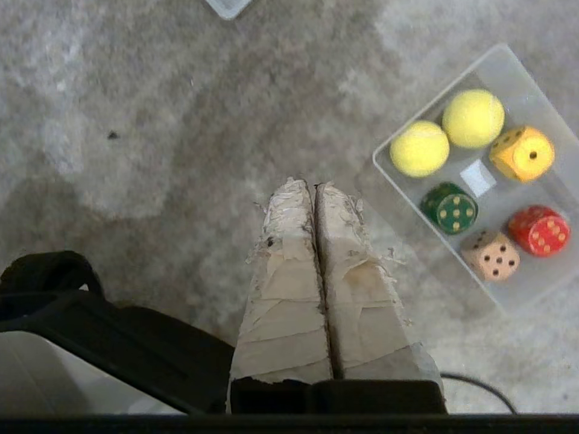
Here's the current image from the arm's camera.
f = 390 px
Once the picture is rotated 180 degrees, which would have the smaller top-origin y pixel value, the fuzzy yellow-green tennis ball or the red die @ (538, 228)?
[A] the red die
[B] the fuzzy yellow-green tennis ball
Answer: [A]
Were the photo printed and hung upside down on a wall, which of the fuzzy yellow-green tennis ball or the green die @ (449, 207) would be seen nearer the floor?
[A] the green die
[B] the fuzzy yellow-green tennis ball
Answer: [B]
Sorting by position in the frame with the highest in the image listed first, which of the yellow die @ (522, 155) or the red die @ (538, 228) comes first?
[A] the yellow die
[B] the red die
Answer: [A]
